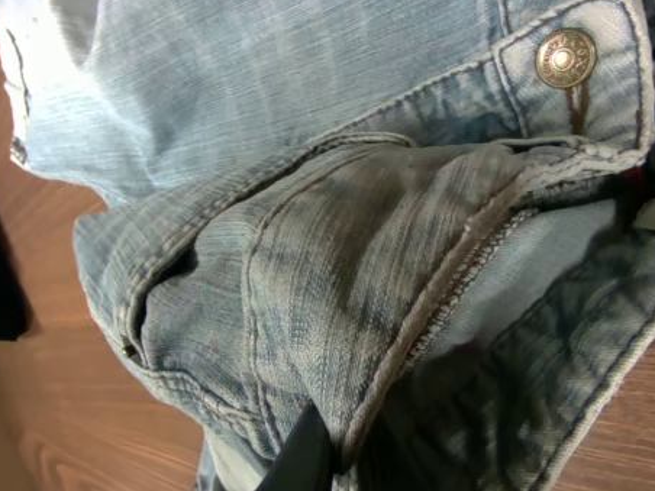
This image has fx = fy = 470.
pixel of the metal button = 565,58
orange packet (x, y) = no orange packet in view
